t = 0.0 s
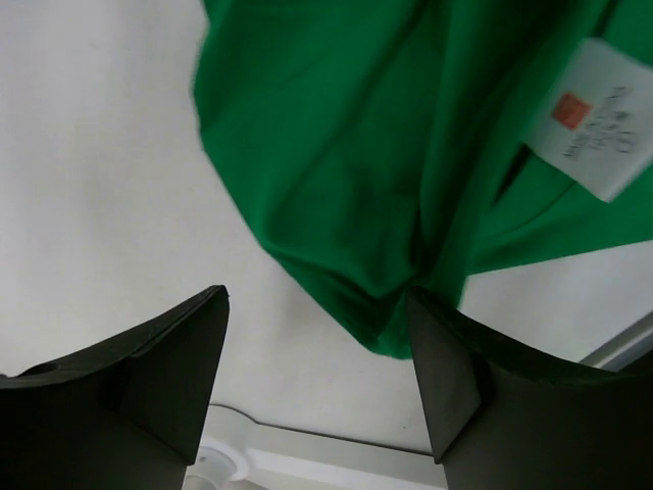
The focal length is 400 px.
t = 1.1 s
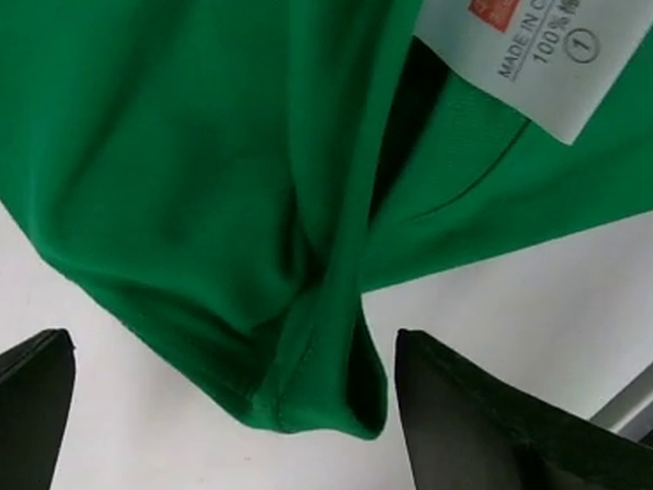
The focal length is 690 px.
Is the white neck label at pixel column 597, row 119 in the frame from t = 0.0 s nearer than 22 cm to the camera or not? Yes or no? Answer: Yes
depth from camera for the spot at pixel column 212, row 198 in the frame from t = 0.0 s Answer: 18.8 cm
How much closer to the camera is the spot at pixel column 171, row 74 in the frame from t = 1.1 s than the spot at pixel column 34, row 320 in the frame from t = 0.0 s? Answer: 14.5 cm
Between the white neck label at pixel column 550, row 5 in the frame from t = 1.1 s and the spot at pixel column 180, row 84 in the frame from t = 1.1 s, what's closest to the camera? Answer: The white neck label at pixel column 550, row 5 in the frame from t = 1.1 s
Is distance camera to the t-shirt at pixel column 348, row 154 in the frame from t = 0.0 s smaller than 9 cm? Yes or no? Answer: No
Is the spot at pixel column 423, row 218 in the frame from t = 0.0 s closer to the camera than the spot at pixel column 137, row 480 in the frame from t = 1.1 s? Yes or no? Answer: Yes
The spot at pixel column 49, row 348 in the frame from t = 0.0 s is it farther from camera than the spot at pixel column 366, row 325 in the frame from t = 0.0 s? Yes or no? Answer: Yes
